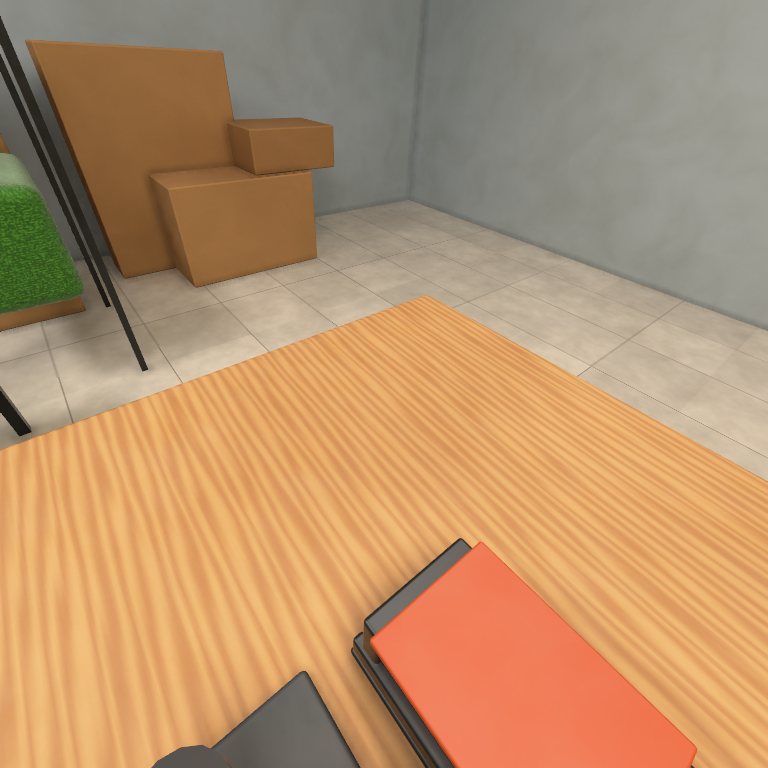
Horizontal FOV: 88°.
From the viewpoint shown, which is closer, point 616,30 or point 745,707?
point 745,707

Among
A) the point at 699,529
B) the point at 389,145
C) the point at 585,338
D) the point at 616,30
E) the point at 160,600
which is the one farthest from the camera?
the point at 389,145

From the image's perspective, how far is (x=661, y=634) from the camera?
0.986ft

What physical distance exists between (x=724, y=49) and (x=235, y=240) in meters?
2.773

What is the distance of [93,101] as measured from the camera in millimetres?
1917

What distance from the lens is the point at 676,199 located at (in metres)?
2.380

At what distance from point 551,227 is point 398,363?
302.2cm

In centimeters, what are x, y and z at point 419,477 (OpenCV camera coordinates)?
(3.6, 9.6, 40.3)

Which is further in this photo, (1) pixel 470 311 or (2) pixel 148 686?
(1) pixel 470 311

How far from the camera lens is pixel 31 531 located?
1.115ft

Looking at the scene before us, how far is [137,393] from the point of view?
162.1cm

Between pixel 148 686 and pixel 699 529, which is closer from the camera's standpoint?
pixel 148 686

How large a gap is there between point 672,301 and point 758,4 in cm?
143.1

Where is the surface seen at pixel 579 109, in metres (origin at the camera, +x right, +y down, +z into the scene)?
(1.287, -1.807, 2.593)

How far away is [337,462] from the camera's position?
16.26 inches

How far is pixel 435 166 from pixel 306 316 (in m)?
2.399

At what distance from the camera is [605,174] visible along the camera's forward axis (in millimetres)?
2618

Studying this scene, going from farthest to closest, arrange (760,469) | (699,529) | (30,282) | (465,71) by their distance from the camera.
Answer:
1. (465,71)
2. (760,469)
3. (30,282)
4. (699,529)

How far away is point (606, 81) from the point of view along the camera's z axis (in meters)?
2.426

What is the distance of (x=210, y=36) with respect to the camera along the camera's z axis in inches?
94.99

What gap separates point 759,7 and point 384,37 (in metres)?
2.335

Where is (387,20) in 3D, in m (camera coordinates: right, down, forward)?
(0.027, -2.789, 3.023)

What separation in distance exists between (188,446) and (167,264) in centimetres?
253.0
